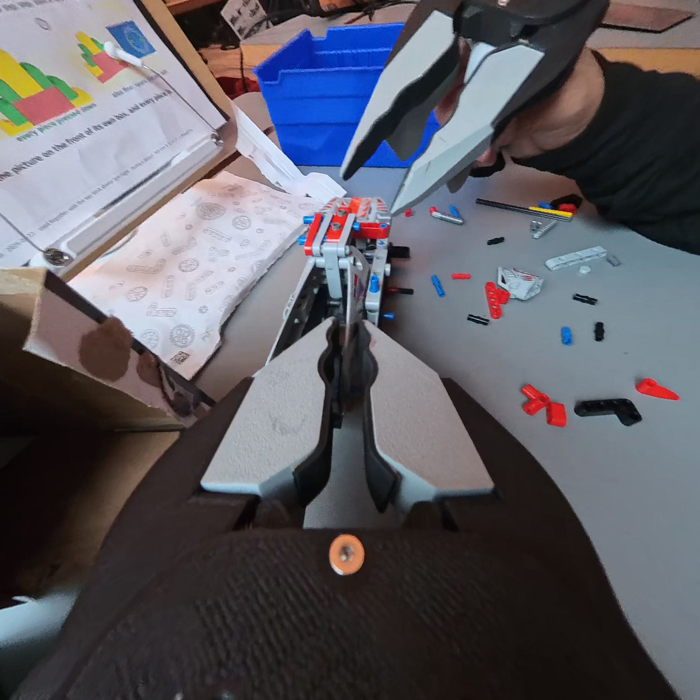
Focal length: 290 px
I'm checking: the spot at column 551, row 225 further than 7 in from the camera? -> Yes
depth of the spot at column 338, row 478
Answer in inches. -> Close to 7.0 in.
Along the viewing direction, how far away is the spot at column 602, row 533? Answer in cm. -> The depth is 15.3 cm.
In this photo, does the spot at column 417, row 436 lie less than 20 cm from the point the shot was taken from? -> Yes
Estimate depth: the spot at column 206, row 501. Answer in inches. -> That's 2.4 in.
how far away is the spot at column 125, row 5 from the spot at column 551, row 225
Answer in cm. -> Just about 43.2 cm.
